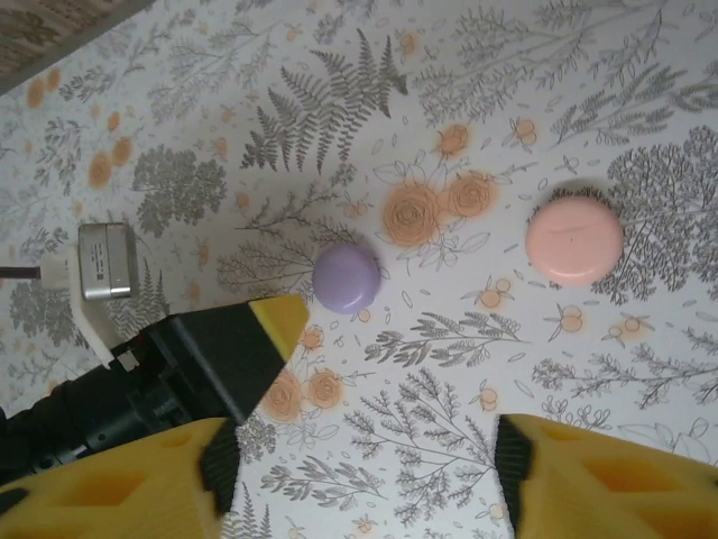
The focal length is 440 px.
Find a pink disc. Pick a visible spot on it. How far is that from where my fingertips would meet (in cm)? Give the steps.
Where the fingertips would meet: pixel (367, 436), depth ≈ 9.3 cm
Pink disc: pixel (574, 236), depth ≈ 23.5 cm
Forward = object depth - fingertip depth = 23.5 - 9.3 = 14.2 cm
Right of the fingertips ≈ 11.4 cm
Down from the fingertips ≈ -5.3 cm
Straight-line distance = √(forward² + right² + down²) = √(14.2² + 11.4² + (-5.3)²) = 19.0 cm
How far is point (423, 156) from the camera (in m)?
0.300
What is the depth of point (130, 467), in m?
0.069
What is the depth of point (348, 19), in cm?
33.3
